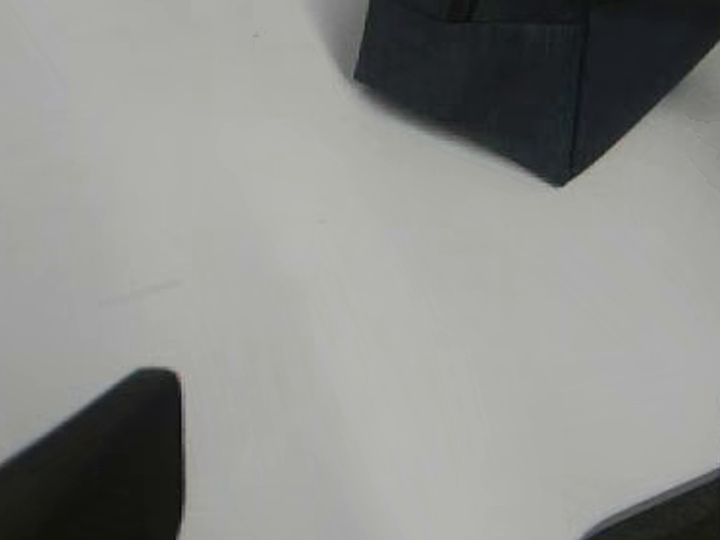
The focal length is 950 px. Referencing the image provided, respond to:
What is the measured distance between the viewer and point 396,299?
1.222 ft

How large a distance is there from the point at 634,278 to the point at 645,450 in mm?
69

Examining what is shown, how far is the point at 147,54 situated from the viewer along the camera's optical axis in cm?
44.0

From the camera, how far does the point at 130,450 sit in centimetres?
10.4

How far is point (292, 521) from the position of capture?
333mm

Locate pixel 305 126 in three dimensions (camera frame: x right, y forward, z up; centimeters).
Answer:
(-2.4, 41.6, 6.3)

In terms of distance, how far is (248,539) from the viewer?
0.331m

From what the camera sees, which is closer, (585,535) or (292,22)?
(585,535)

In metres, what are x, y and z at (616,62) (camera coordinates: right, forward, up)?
(0.098, 0.353, 0.079)

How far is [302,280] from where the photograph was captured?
14.88 inches

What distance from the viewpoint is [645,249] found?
379mm

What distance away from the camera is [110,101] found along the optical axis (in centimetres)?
42.7

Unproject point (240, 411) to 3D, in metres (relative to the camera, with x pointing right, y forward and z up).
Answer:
(-0.042, 0.353, -0.050)

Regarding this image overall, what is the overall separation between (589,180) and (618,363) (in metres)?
0.083

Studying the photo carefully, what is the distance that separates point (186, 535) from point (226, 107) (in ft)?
0.600

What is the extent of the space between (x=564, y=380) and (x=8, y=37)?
296mm

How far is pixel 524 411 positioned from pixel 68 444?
0.266 meters

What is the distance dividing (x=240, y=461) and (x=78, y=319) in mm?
86

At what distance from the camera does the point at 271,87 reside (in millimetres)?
428
